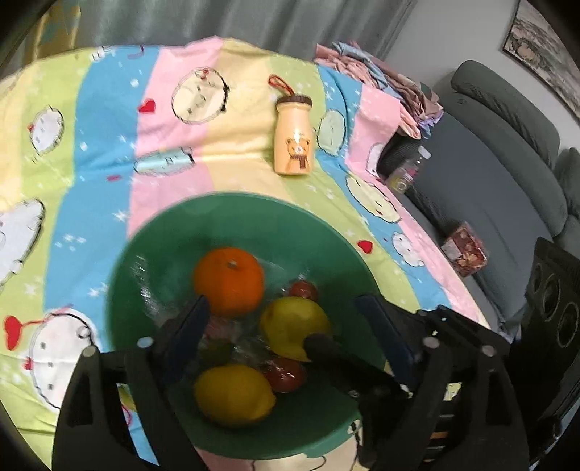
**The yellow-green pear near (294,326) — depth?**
About 161 mm.

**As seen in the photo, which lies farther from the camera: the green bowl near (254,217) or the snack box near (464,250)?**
The snack box is further away.

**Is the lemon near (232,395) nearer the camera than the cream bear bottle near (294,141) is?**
Yes

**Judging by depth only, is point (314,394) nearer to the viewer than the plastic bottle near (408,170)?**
Yes

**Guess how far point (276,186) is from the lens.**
The camera is 351 mm from point (276,186).

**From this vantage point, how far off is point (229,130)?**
Roughly 335 mm.

